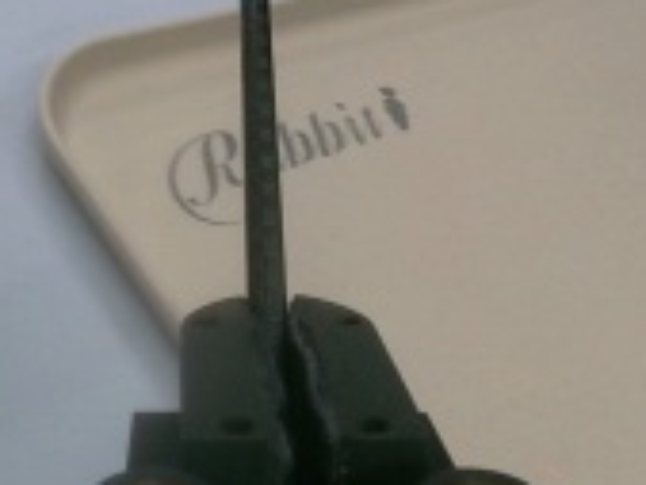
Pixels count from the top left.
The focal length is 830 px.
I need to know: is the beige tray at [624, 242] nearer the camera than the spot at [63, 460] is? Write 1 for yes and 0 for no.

0

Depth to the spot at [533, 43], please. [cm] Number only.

35.3

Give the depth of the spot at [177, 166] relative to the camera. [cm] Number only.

23.8

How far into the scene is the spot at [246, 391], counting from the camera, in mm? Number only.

86

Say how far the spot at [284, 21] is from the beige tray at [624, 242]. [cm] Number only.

13.8

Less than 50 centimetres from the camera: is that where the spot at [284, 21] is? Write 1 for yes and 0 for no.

1

